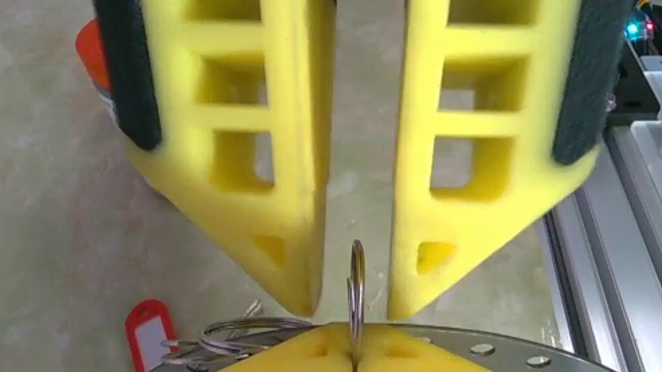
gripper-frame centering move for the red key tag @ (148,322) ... 4 inches to the left; 5 inches down
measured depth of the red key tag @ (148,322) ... 11 inches
